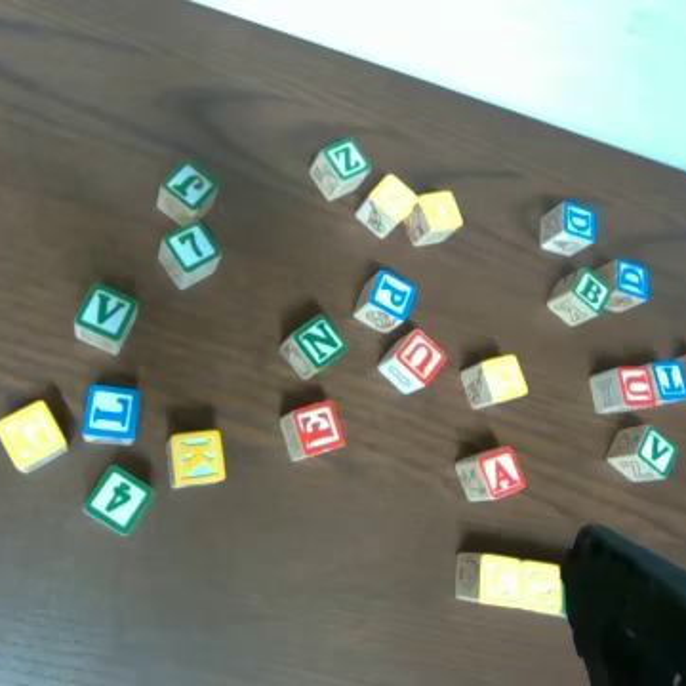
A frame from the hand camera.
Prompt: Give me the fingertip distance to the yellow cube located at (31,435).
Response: 28.7 cm

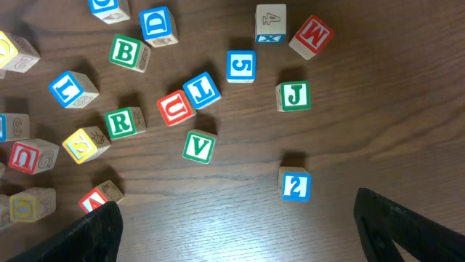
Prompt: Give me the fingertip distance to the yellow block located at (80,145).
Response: 23.2 cm

